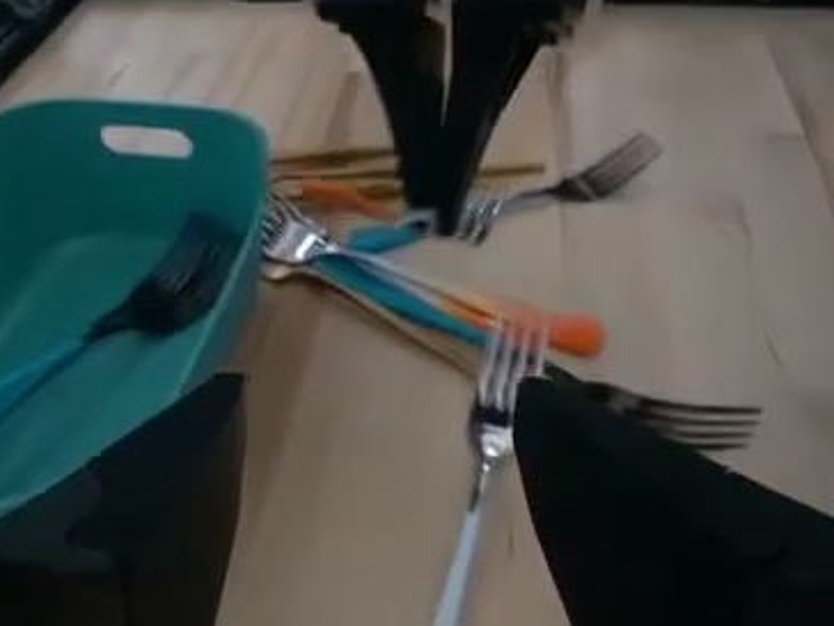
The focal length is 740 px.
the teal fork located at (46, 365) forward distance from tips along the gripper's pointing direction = 19.6 cm
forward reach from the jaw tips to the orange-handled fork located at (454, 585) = 11.0 cm
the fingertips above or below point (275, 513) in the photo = Above
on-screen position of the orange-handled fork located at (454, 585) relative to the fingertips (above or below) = Below
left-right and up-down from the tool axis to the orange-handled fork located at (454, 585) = Right by 3.4 cm, down by 12.9 cm
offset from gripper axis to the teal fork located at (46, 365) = Left by 13.3 cm, down by 8.7 cm
